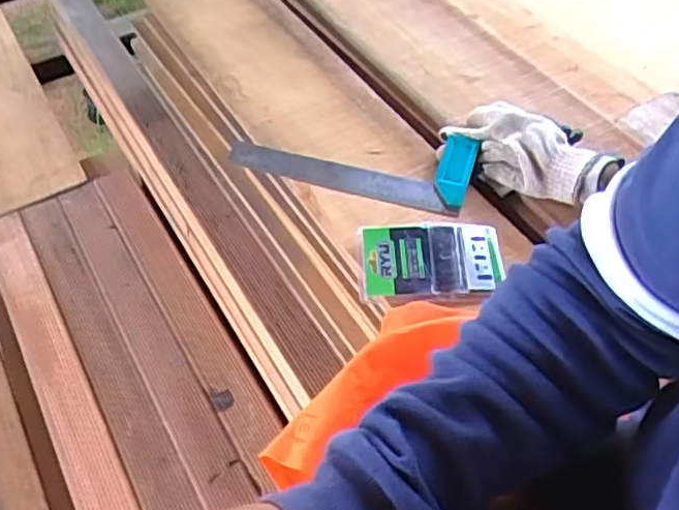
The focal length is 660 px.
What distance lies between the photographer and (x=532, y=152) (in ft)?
2.489

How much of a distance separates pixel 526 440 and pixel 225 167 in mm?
773

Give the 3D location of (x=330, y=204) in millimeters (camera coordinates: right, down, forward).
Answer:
(-11, -61, 804)

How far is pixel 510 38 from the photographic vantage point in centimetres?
102.8

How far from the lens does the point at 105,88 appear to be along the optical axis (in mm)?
1445

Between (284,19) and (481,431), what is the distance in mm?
975

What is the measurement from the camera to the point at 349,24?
1093 mm

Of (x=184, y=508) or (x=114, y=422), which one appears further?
(x=114, y=422)

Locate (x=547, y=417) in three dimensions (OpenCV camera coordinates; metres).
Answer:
(0.111, 0.086, 0.347)

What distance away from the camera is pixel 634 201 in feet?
1.116

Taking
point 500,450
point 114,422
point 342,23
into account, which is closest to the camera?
point 500,450

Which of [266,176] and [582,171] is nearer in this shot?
[582,171]

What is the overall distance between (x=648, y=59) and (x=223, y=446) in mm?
1003

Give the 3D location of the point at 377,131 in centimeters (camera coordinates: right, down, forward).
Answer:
(5.1, -16.4, 88.1)

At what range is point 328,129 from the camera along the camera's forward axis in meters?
0.892

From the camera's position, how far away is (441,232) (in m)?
0.731

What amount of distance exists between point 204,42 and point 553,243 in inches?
32.18

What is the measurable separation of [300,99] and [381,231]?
31.0 centimetres

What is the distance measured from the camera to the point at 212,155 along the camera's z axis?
1.070m

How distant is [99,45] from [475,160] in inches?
42.29

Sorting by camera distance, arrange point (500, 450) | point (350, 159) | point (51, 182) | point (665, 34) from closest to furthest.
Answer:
point (500, 450) → point (350, 159) → point (665, 34) → point (51, 182)

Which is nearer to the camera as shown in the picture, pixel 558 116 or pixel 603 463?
pixel 603 463

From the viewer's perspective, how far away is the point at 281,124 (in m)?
0.917
